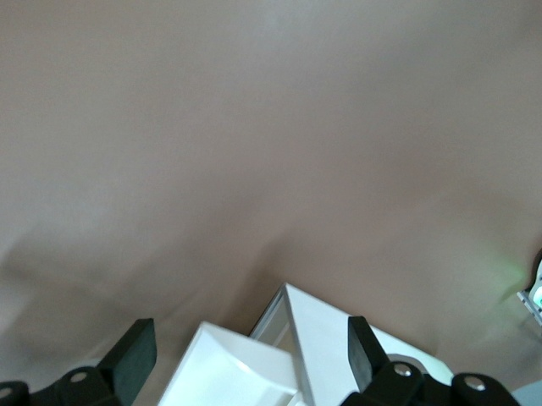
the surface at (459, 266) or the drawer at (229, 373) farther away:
surface at (459, 266)
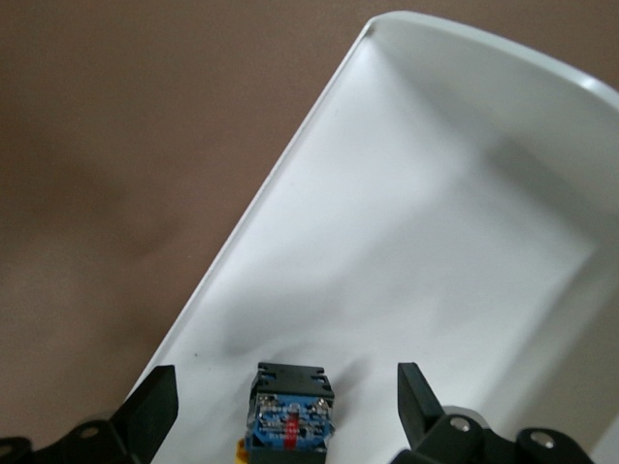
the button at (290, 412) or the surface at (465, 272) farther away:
surface at (465, 272)
